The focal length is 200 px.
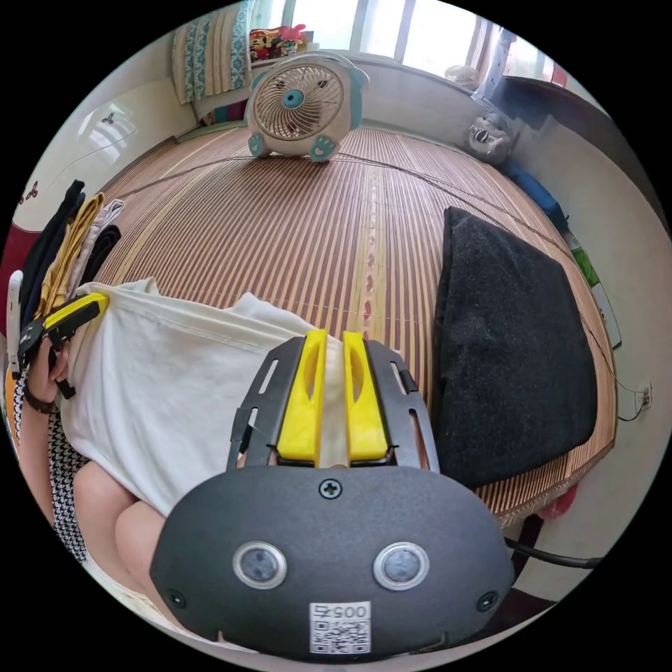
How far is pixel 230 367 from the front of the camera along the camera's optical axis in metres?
0.17

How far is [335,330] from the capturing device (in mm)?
196

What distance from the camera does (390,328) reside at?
0.20m

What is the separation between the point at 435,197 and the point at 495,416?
0.42 metres

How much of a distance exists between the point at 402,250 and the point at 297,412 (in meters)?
0.25

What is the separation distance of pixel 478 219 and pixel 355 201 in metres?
0.20

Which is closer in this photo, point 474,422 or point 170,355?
point 474,422

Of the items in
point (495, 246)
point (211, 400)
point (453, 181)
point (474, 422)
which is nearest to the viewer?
point (474, 422)

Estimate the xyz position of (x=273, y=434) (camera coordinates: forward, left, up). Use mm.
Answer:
(63, 23, -34)

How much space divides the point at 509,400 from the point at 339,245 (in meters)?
0.26

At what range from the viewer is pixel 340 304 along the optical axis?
20.9cm

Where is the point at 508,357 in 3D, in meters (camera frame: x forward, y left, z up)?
(0.155, -0.175, -0.018)

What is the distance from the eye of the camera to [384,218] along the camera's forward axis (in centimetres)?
27.0

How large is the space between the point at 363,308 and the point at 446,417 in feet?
0.44

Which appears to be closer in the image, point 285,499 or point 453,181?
point 285,499

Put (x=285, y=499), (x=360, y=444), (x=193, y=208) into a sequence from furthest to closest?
(x=193, y=208) > (x=360, y=444) > (x=285, y=499)

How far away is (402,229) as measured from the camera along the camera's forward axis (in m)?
0.26

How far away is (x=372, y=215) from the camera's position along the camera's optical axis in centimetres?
27.2

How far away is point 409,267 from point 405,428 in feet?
0.72

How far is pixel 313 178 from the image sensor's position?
0.32 m

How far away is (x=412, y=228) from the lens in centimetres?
26.3

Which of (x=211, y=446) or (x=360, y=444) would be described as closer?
(x=360, y=444)

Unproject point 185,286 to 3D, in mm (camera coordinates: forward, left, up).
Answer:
(202, 197, 68)
